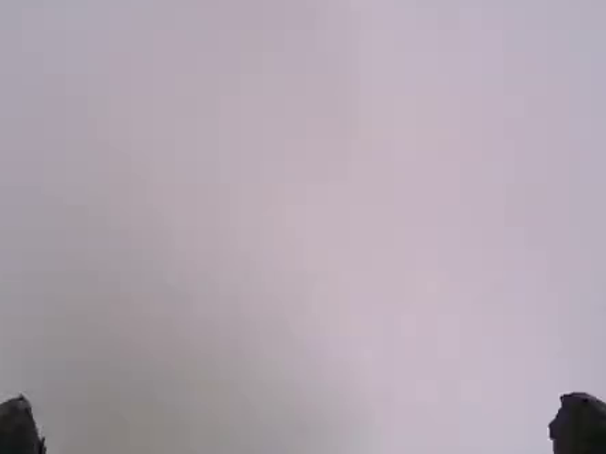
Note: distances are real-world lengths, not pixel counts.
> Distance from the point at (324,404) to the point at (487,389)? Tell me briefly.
approx 0.067 meters
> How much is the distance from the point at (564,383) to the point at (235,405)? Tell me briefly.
Around 0.135 meters.
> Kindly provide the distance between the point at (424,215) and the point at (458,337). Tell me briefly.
0.053 meters or so.
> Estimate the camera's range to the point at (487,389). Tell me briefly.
0.216 meters or so.
